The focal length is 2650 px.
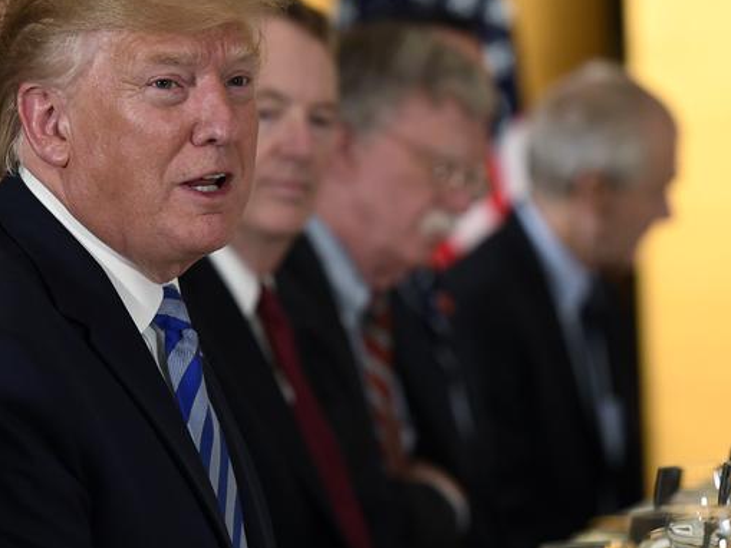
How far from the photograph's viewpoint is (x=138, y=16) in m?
3.29

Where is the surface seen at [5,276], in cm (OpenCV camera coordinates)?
(-42, 0, 309)

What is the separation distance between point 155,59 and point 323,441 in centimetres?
212

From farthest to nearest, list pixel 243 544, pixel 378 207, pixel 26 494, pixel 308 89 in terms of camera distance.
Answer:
pixel 378 207, pixel 308 89, pixel 243 544, pixel 26 494

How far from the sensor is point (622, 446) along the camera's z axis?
8720 millimetres

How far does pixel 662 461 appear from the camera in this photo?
1245 centimetres

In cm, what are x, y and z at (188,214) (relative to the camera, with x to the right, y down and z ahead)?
(-23, -8, 342)

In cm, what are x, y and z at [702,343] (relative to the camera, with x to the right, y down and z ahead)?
(156, 32, 1224)

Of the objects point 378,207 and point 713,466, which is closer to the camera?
point 713,466

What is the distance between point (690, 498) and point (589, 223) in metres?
3.84

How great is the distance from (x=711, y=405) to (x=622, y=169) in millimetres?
3594

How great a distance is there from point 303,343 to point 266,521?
2.24 metres

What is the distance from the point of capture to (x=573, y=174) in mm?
8918

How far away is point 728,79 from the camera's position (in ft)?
39.7

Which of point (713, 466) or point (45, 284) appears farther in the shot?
point (713, 466)

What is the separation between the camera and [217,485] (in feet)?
11.3

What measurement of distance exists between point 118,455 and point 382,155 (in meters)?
4.02

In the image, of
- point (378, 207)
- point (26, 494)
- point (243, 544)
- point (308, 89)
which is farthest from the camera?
point (378, 207)

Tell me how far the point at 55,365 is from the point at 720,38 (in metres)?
9.37

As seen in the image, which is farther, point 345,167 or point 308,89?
point 345,167

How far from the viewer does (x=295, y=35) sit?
5.72 meters

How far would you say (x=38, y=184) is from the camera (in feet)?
11.1

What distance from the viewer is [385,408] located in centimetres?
693
